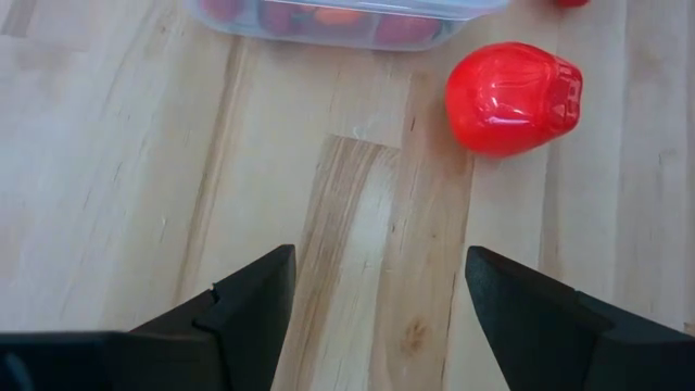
The spot at pixel [439, 222] — depth? Roughly is fine.
195 mm
Estimate the camera's range to the spot at pixel [401, 264]. Roughly is fine.
189 mm
Q: distance between the spot at pixel [24, 125] and the spot at pixel [556, 178]? Roughly is fine.
291 mm
Need to know how much deeper the spot at pixel [556, 178] is than the spot at pixel [169, 282]. Roughly is fine.
32 mm
Find the distance between the spot at pixel [418, 54] and the camera. Roughly is fine.
208 mm
